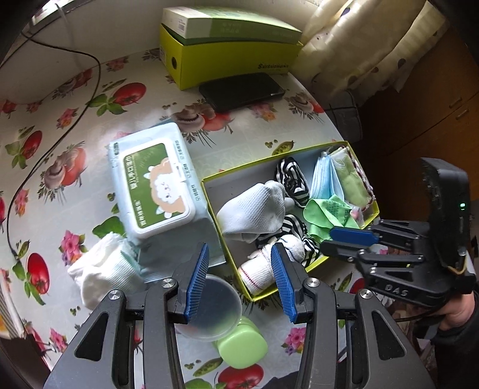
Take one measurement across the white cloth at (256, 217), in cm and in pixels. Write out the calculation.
Physical size ~ 5.0 cm
Edges: (244, 191), (263, 233)
Size in pixels = sqrt((263 - 244)**2 + (233 - 191)**2) = 46 px
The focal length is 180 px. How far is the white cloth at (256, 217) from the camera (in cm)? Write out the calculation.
Distance from the camera = focal length * physical size / size in pixels = 180 * 5.0 / 46 = 19.6 cm
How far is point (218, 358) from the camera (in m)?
0.181
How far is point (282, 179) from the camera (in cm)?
24.3
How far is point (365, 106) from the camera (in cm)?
66.9
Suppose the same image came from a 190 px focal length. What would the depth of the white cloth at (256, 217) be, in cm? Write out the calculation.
Distance from the camera = focal length * physical size / size in pixels = 190 * 5.0 / 46 = 20.7 cm
